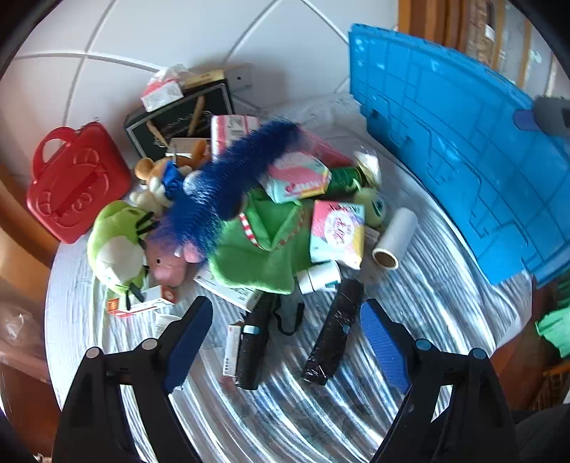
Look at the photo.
Which half of the photo should I crop off to keep the green frog plush, left or right? Answer: right
Sweeping the blue feather duster closer to the green frog plush: fingers go on which side of the blue feather duster, left or right, in the camera view? Answer: right
Turned a quarter turn clockwise, would the white roll sit above the blue feather duster in the picture? Answer: no
With x growing to the right, is centre_x minus the white roll's x greater than zero? Answer: no
